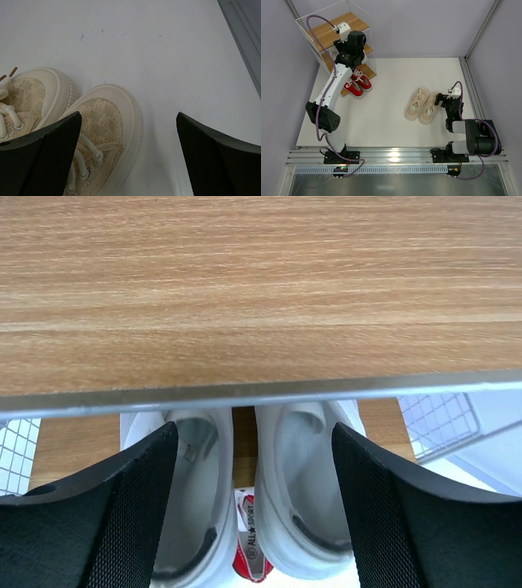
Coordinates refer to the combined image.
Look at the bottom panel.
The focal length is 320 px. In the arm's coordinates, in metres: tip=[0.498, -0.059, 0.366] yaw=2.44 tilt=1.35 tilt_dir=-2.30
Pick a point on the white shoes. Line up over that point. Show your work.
White shoes: pixel (195, 498)
Going straight down, the gripper lands at: (254, 433)
Offset right in the picture: about -0.026 m
Offset up in the picture: about -0.025 m
Picture right, in the arm's axes = (cos(yaw), sin(yaw)) = (cos(2.44), sin(2.44)) = (-0.764, 0.645)
Picture up, in the arm's axes = (-sin(yaw), cos(yaw)) = (-0.645, -0.764)
Move = offset right * picture right + offset up * picture up = -0.026 * (-0.764, 0.645) + (-0.025) * (-0.645, -0.764) = (0.036, 0.002) m
Goal = tip + move = (0.498, -0.059) + (0.036, 0.002) = (0.534, -0.057) m
Length of the move = sqrt(0.036^2 + 0.002^2) = 0.036 m
Lined up already (within 0.02 m)? 0.036 >= 0.02, so no
